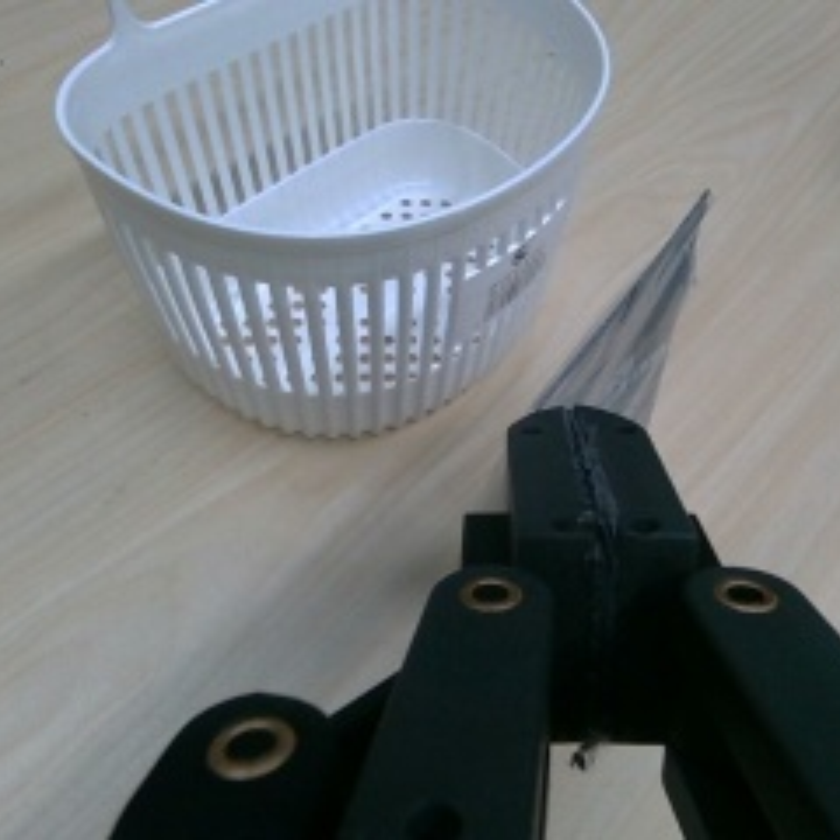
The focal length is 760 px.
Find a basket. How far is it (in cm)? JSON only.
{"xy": [327, 145], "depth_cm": 29.2}
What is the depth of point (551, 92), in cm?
26.9
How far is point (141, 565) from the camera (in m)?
0.23
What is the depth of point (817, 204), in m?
0.37
